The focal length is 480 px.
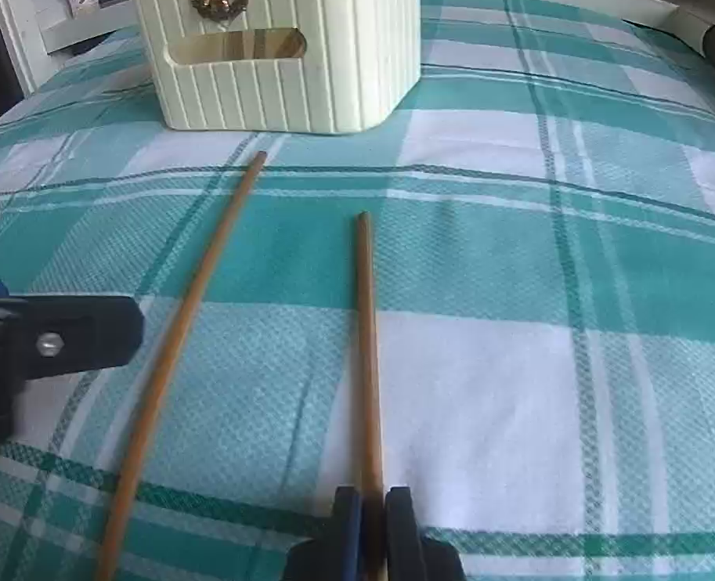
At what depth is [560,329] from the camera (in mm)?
160

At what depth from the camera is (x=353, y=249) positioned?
195mm

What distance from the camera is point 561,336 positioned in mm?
158

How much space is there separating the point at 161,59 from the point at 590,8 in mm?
575

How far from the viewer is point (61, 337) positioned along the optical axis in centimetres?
9.3

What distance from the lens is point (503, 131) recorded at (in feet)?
0.873

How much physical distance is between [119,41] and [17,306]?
2.366 feet

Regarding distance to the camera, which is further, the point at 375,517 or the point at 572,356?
the point at 572,356

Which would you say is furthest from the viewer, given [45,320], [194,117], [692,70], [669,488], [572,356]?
[692,70]

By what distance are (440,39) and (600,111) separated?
0.187 m

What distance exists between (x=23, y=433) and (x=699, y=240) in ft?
1.005

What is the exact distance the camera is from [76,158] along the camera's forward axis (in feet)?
0.992

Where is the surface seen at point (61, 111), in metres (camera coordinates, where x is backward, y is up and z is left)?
(-0.401, 0.196, 0.298)

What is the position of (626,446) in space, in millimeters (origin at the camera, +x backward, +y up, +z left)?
(-125, -45, -83)

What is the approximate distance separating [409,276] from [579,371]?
0.235 feet

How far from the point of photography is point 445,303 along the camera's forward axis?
0.563 ft

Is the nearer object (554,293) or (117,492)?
(117,492)

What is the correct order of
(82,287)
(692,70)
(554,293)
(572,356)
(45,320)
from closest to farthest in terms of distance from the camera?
(45,320)
(572,356)
(554,293)
(82,287)
(692,70)

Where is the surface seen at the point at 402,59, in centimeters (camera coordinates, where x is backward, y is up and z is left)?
(-28.0, 14.8, -2.7)

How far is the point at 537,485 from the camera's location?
0.396 feet

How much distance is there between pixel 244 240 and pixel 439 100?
0.175m

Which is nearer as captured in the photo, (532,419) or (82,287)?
(532,419)

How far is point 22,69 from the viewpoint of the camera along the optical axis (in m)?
0.649
